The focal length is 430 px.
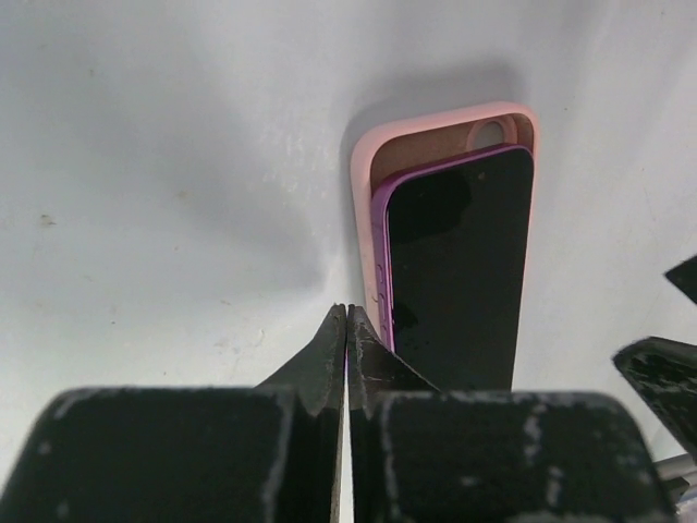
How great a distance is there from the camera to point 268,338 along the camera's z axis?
0.163 m

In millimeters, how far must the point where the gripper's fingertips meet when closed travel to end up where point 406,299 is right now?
28

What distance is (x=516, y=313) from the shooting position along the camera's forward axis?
20.2 centimetres

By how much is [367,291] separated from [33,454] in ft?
0.461

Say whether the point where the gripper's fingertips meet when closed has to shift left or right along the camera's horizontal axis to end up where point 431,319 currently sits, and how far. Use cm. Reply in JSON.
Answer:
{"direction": "right", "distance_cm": 3.5}

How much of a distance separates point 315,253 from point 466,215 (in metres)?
0.059

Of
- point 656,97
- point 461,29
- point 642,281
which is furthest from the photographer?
point 642,281

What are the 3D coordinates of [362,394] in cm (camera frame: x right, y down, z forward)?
(0.2, 2.3, 7.4)

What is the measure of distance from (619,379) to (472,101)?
257 millimetres

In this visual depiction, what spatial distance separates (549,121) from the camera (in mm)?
176

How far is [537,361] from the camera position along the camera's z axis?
0.246 meters

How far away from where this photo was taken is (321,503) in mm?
63

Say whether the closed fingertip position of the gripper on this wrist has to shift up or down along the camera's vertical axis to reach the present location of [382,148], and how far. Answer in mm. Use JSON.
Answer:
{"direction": "up", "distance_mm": 56}

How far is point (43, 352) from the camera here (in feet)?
0.428

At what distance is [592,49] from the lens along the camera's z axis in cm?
16.9

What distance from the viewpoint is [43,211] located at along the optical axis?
11.5cm

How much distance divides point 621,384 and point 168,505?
0.361m

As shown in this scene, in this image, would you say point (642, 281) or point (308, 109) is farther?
point (642, 281)

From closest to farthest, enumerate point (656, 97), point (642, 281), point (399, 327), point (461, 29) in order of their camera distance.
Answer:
point (461, 29), point (399, 327), point (656, 97), point (642, 281)

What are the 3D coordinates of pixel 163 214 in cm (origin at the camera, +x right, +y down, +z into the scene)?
(-5.7, -1.5, 12.8)

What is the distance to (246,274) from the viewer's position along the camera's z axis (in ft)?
0.486

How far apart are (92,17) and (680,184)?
28.3 centimetres

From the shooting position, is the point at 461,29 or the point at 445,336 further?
the point at 445,336

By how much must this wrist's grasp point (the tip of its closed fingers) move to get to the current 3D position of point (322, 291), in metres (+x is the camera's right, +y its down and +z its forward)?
(-0.009, -0.006, 0.015)

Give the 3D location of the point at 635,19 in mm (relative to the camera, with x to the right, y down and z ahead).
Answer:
(116, -99, 171)

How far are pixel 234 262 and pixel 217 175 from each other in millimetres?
30

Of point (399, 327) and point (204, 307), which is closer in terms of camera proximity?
point (204, 307)
